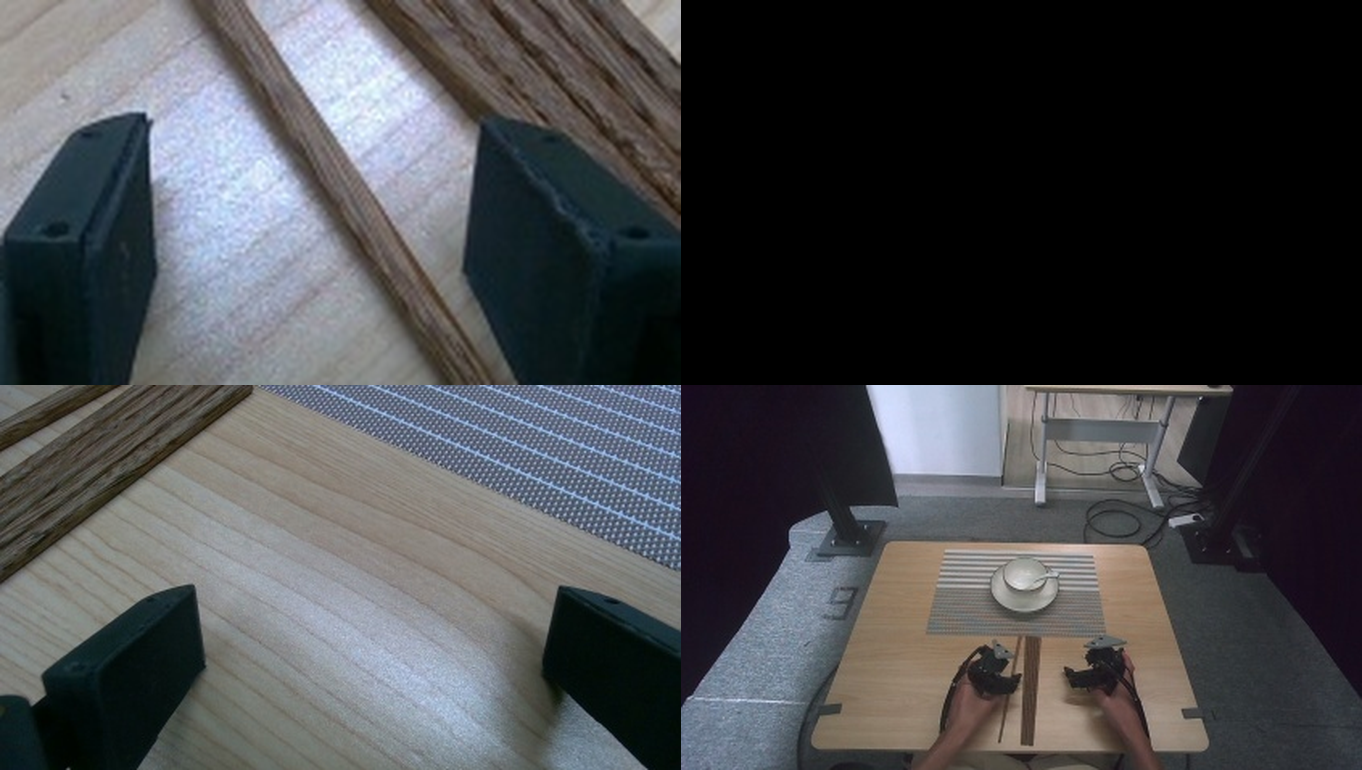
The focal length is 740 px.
Work out how far the single thin wooden stick at (345,203) is from the camera's viewpoint.
11.3 cm.
What's the distance from my viewpoint to the spot at pixel (438,239)?
11.3 cm.
Could you estimate how far the spot at pixel (32,145) is from the camera?
11.0 cm.
Is the spot at pixel (668,308) farther from the camera than the spot at pixel (198,376), or is it the other way around?
The spot at pixel (198,376).
How far is the spot at pixel (668,308) from the single thin wooden stick at (345,203)?
5.1 cm.
